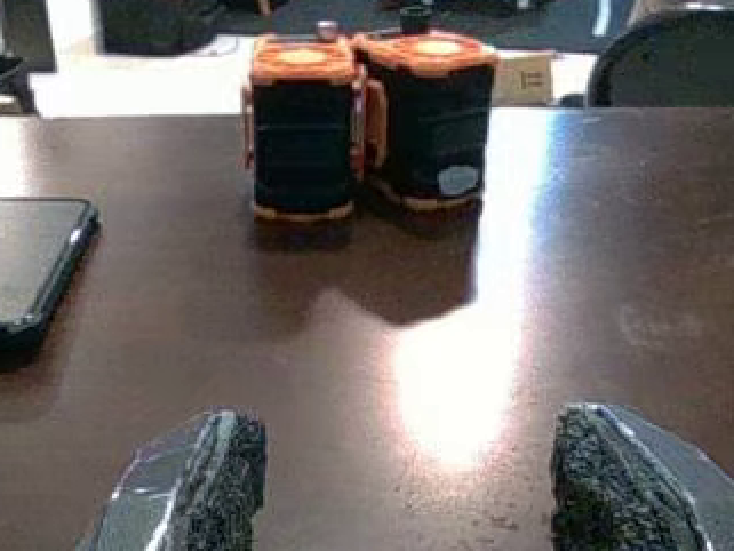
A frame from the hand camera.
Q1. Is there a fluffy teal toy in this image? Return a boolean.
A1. false

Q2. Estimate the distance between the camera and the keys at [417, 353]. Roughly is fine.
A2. I can't tell, because I don't see any keys.

Q3. Give a pixel on any orange-and-black blocks, and its distance along the optical axis in cm.
A3. [433, 126], 52 centimetres

